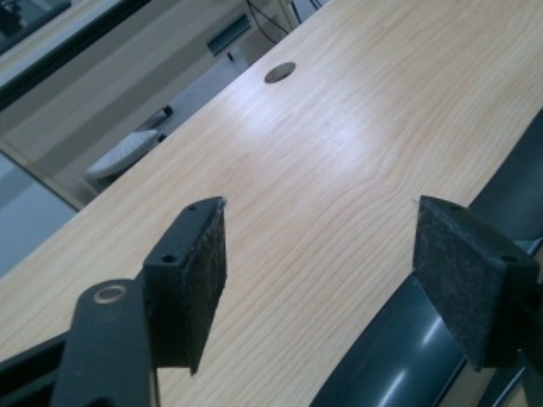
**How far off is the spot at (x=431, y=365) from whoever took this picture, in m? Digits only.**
0.111

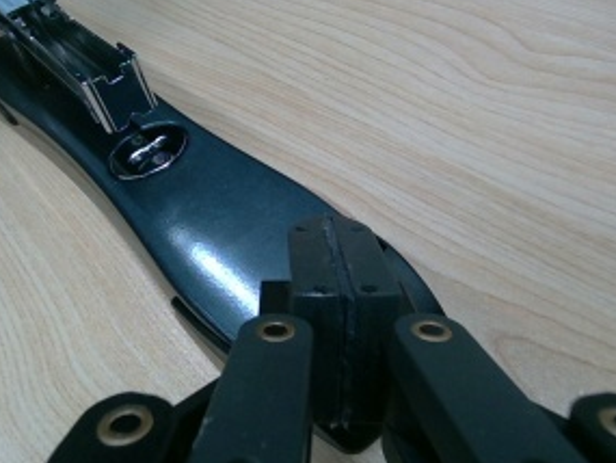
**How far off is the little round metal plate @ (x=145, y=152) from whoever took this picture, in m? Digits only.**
0.151

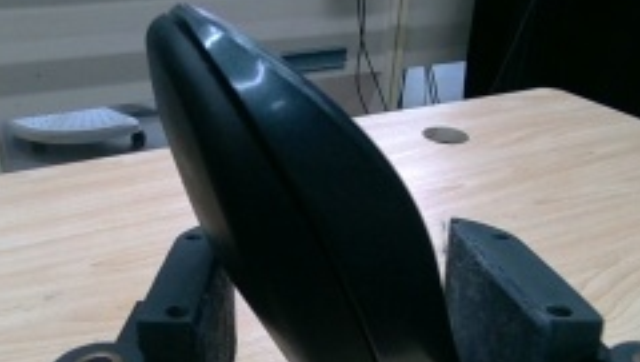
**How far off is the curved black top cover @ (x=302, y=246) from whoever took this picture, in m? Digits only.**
0.071

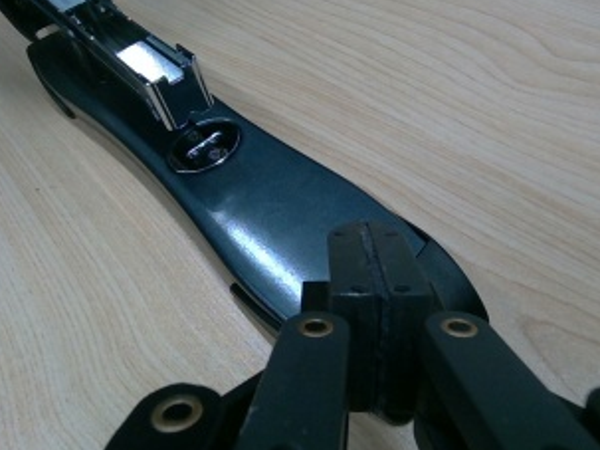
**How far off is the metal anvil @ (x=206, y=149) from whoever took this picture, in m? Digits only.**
0.153

